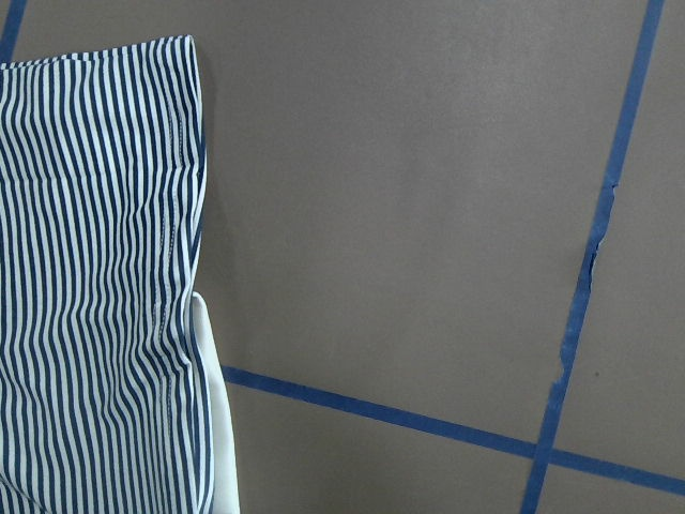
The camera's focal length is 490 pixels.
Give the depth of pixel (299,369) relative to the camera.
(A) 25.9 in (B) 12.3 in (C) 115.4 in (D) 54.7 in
B

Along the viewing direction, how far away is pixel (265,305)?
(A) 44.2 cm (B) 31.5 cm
B

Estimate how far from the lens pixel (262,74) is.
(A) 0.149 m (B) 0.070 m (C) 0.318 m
C

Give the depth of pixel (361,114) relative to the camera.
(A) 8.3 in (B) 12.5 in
B

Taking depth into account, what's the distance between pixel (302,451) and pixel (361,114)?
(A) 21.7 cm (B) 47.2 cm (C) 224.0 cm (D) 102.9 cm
A

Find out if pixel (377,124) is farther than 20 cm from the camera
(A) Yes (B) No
A

